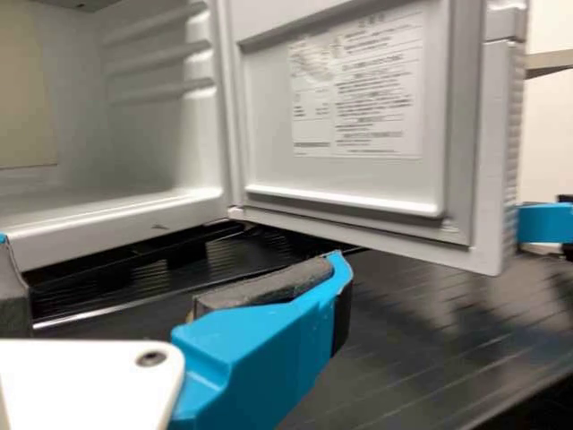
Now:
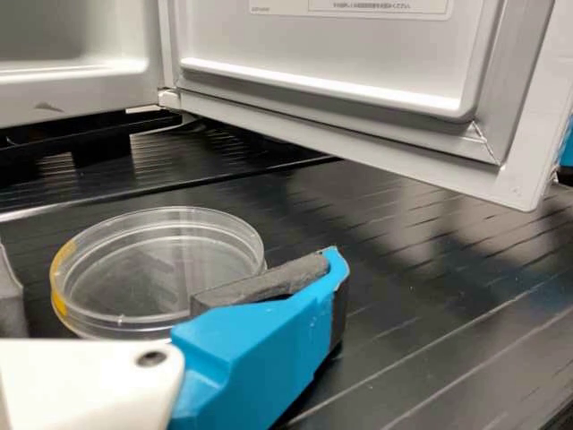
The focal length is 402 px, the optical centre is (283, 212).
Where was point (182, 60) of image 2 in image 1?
[246, 187]
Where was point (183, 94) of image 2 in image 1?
[246, 209]
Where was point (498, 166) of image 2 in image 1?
[468, 246]
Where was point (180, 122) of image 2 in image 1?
[243, 229]
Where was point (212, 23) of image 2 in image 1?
[267, 162]
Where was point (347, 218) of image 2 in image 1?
[374, 292]
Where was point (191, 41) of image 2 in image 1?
[253, 174]
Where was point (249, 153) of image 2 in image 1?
[297, 249]
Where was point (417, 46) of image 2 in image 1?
[403, 173]
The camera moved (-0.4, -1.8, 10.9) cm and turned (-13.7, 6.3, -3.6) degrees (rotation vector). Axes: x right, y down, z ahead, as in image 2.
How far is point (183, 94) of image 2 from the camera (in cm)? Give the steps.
In image 1: (246, 209)
Lens distortion: small
Corrected for the turn = (246, 209) rotated by (13.7, -6.3, 3.6) degrees = (202, 106)
Shift in x = 202 - 183 = 19 px
Pixels from centre = 202 - 283 = -81 px
Depth = (focal length * move right - pixels from centre * move ahead) / shift = (402 * (-0.4) - (-81) * 10.9) / 19 = (-160.8 - (-882.9)) / 19 = 722.1 / 19 = 38.0 cm
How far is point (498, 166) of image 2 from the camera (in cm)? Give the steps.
In image 1: (468, 246)
Lens distortion: small
Corrected for the turn = (468, 246) rotated by (13.7, -6.3, 3.6) degrees = (418, 160)
Shift in x = 418 - 498 = -80 px
Pixels from centre = 418 - 283 = 135 px
Depth = (focal length * move right - pixels from centre * move ahead) / shift = (402 * (-0.4) - 135 * 10.9) / (-80) = (-160.8 - 1471.5) / (-80) = -1632.3 / (-80) = 20.4 cm
